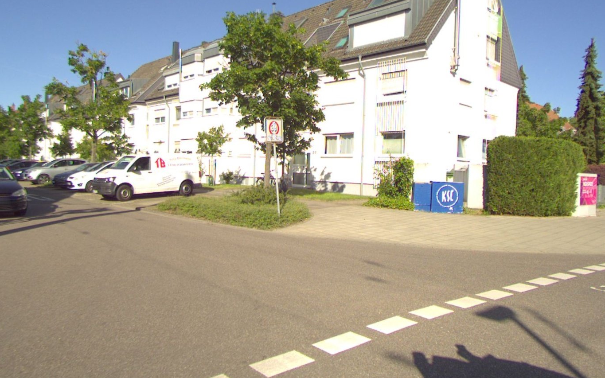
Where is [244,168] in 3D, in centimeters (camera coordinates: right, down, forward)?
(-391, -135, 2942)

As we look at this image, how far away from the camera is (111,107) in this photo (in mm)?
27327

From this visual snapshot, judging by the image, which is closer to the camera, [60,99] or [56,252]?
[56,252]

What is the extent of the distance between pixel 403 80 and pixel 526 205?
817 centimetres

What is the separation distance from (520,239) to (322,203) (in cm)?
738

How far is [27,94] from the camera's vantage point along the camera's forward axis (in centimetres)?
3762

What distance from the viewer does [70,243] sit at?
795 cm

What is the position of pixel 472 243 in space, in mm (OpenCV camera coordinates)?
(3794, 1171, 10263)

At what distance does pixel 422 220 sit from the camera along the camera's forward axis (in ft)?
44.2

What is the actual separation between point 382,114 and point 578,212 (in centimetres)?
894

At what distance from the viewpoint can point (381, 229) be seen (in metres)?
11.7

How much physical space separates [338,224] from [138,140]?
33216 mm

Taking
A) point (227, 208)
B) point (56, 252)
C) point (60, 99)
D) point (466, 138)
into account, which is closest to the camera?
point (56, 252)

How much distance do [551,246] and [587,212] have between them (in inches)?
369

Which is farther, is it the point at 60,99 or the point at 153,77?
the point at 153,77

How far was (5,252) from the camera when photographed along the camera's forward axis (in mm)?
7080

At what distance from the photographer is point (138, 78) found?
4261 centimetres

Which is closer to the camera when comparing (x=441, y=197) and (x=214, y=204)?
(x=214, y=204)

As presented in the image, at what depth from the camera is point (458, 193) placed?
16.1m

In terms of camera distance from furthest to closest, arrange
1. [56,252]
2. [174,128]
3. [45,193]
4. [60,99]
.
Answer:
[174,128], [60,99], [45,193], [56,252]

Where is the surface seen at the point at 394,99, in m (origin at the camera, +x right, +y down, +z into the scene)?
(4.39, -4.11, 21.33)

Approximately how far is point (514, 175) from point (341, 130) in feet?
32.7

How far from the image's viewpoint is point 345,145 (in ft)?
78.9
